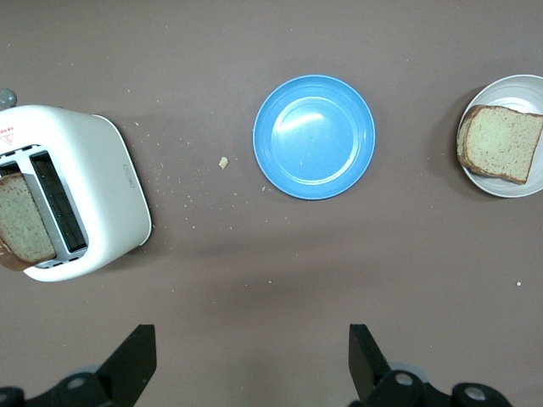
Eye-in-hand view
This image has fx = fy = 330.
Query: Would you say the blue plate at (314, 131) is left or right of the gripper?
Result: right
Query: How far forward of the tool tip is the blue plate at (314, 131), along the tool axis?
Result: 393 millimetres
Query: Tell me whether the toaster at (70, 154) is above or below the gripper axis in the wrist view, and how far.
Result: up 106 millimetres
